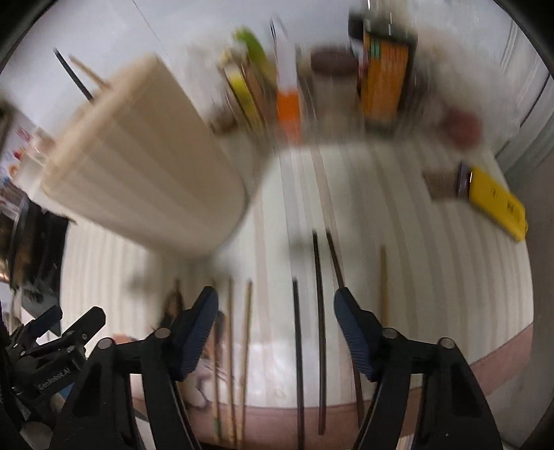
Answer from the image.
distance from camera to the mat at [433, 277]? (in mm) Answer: roughly 197 mm
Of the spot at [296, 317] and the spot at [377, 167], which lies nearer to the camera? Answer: the spot at [296, 317]
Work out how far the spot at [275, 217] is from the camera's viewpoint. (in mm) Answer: roughly 256 mm
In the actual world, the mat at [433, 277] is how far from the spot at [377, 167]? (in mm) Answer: roughly 156 mm
